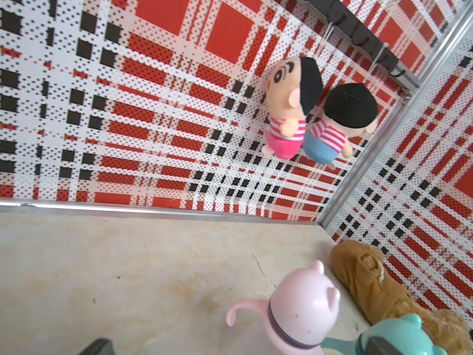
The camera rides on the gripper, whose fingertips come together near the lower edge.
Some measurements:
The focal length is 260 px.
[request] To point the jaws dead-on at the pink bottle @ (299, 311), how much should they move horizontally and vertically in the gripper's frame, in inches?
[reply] 2.4 inches right, 4.7 inches down.
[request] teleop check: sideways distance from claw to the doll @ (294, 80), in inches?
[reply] 3.8 inches right.
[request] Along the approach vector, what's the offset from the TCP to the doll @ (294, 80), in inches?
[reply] 16.4 inches.
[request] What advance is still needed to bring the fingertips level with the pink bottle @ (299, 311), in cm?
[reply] 12.4 centimeters.
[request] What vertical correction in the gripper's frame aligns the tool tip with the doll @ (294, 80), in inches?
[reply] 2.3 inches up.
